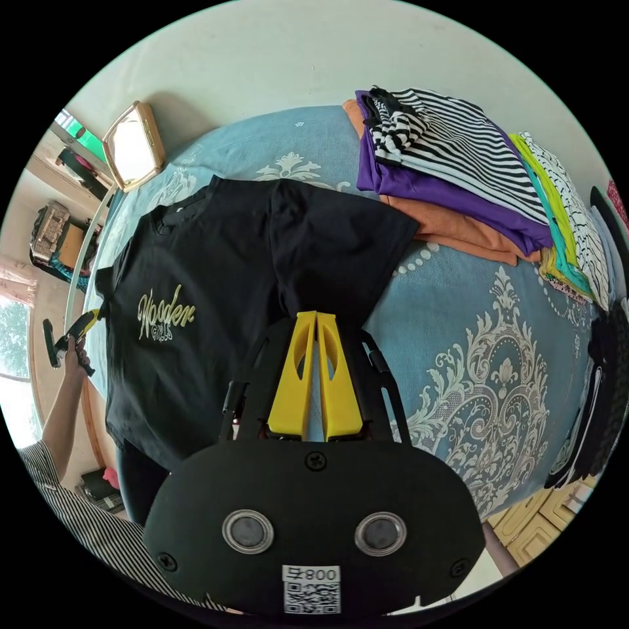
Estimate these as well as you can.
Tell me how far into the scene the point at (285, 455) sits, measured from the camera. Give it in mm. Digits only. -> 45
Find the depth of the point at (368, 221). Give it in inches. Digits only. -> 9.5
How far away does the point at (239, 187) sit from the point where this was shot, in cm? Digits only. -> 30.7
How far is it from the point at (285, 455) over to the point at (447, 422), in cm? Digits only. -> 28.7
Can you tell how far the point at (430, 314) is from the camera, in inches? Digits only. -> 9.3
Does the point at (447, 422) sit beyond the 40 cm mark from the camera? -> No.
